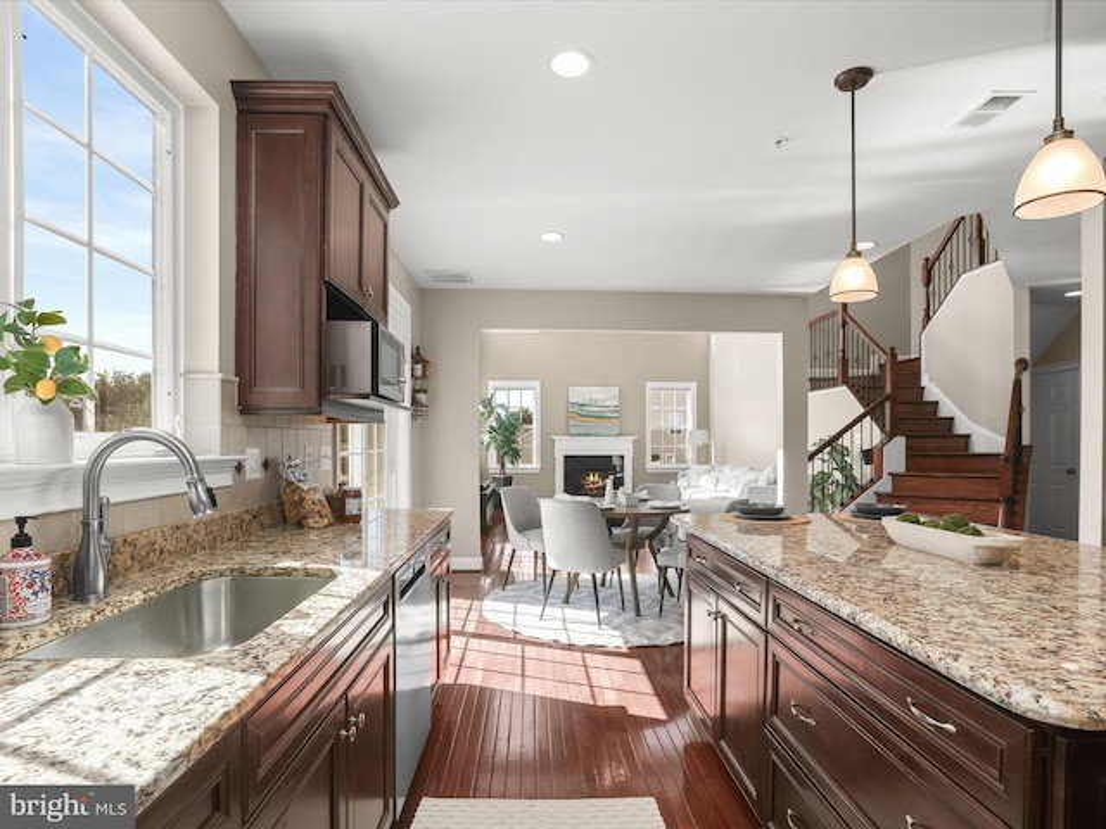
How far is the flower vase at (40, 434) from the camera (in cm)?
126.5
